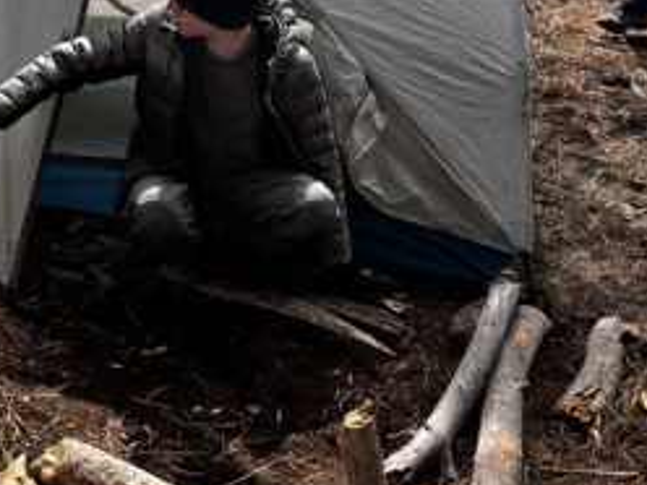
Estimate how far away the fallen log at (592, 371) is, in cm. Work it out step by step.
Endpoints: (622, 320), (574, 422)
Actual size ≈ 33.9 cm
Apparent size = √((622 - 574)² + (422 - 320)²) = 113 px
Focal length ≈ 1090 px
Distance = focal length · actual size / apparent size = 1090 · 33.9 / 113 = 327.0 cm
